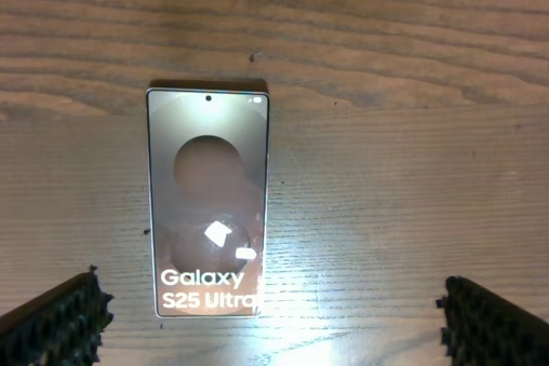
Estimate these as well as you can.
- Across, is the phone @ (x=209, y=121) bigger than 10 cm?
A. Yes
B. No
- B. No
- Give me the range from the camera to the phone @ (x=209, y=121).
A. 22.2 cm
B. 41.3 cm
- A. 22.2 cm
